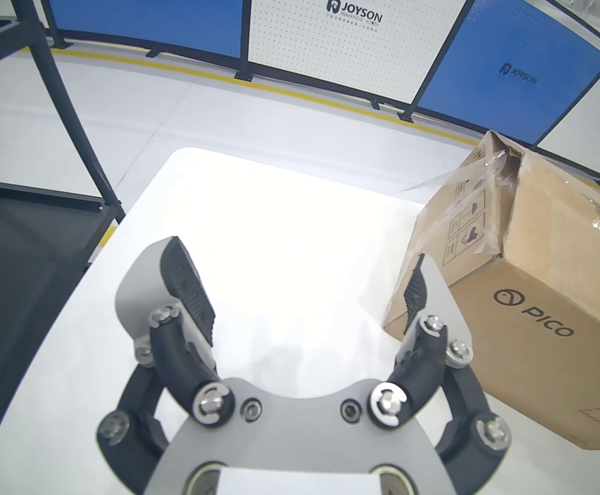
Tell me the distance between the camera and the closed brown cardboard box at (524,284). Report lengths in millimetres. Answer: 151 mm
please estimate depth for the point at (201,128)
Report lengths in millimetres. Answer: 1379 mm
Camera-to-point at (244,197) range? Report lengths in millimetres. Answer: 348 mm
